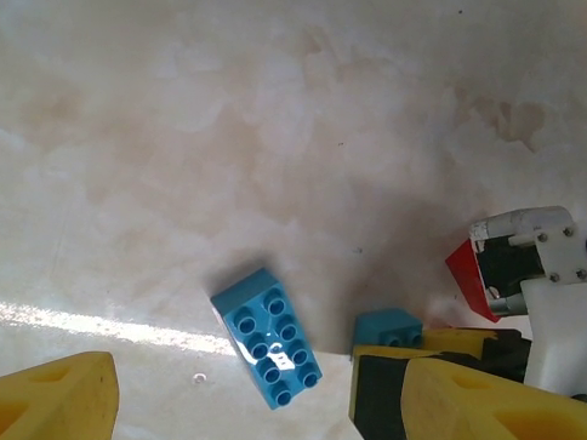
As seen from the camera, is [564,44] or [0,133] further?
[564,44]

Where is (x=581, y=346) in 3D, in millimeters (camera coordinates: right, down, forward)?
(102, 45, 177)

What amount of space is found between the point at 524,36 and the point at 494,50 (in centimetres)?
2.4

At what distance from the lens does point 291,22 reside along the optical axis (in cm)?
21.1

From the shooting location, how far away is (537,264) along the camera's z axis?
0.582 feet

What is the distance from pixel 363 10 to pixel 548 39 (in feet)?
0.424

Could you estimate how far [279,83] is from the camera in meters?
0.216

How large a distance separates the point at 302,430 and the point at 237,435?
41 millimetres

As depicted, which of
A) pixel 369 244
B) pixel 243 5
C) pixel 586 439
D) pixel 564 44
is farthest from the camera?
pixel 564 44

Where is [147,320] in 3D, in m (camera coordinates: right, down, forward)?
(-0.068, 0.047, 0.218)

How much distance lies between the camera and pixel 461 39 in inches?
10.04

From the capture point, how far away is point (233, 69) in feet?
0.672

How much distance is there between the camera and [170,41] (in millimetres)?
190

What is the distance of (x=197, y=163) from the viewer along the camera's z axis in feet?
0.685

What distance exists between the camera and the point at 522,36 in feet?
0.897

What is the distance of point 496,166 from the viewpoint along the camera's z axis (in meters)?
0.292

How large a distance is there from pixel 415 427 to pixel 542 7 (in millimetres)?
269

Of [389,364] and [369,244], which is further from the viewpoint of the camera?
[369,244]

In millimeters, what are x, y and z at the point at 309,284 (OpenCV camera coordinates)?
(8, 34, 254)

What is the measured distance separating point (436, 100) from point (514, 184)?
0.086m

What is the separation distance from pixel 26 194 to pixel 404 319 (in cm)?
20.1

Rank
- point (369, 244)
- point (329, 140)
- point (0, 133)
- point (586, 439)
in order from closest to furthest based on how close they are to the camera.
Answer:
point (586, 439), point (0, 133), point (329, 140), point (369, 244)

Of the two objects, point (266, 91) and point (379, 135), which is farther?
point (379, 135)
